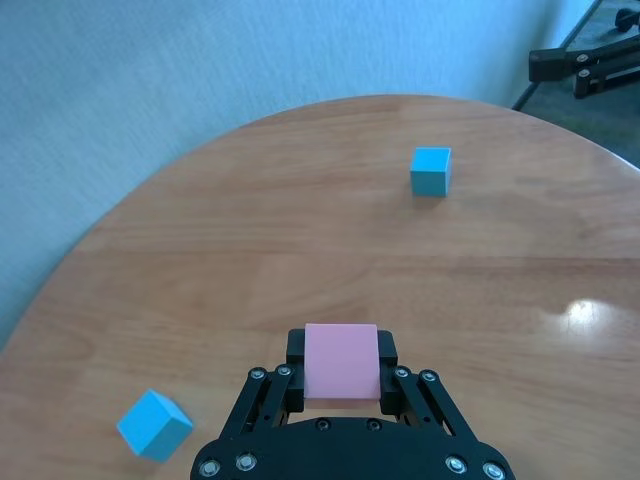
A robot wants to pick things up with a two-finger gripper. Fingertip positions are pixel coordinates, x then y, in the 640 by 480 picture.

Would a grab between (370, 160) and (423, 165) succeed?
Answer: No

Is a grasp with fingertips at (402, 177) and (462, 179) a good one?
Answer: Yes

